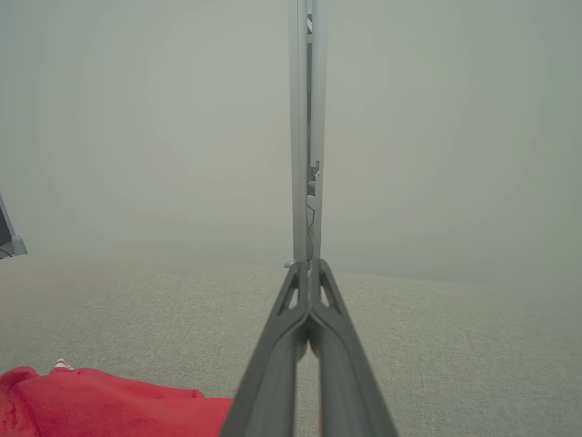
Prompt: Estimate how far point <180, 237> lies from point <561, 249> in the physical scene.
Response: 35.9 inches.

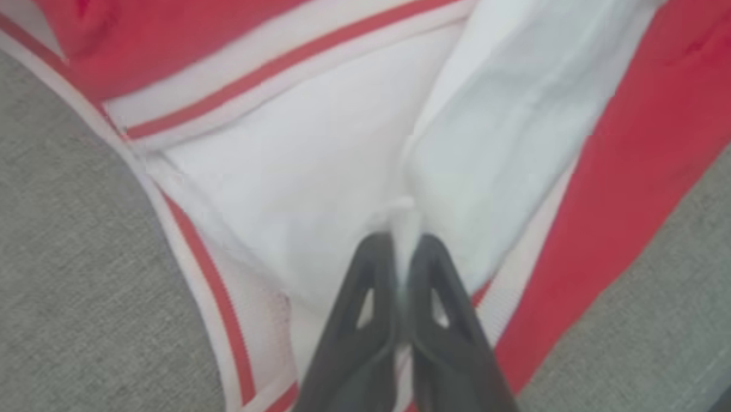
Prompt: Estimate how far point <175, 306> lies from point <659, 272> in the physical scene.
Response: 5.4 inches.

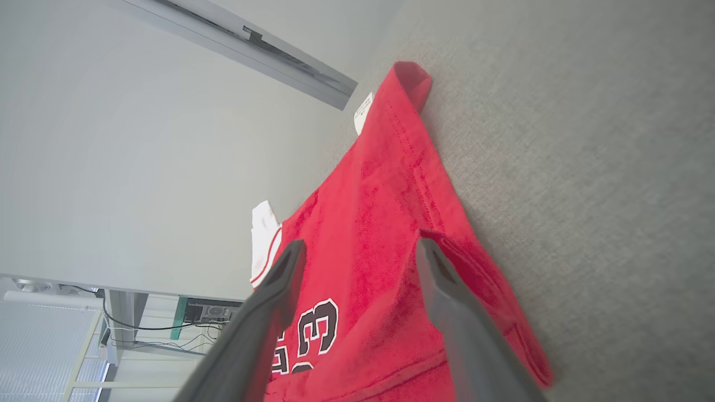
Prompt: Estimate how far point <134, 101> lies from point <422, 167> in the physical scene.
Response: 26.1 inches.

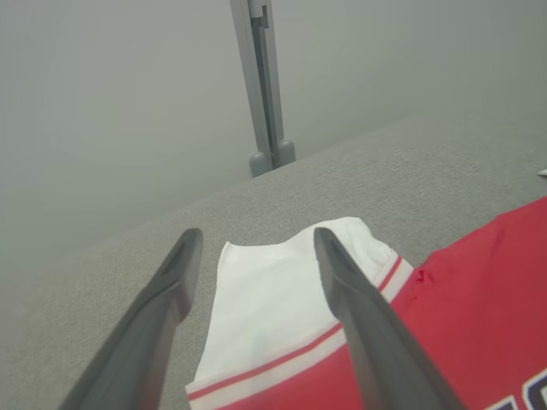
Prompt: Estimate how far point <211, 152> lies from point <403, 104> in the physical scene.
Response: 19.4 inches.

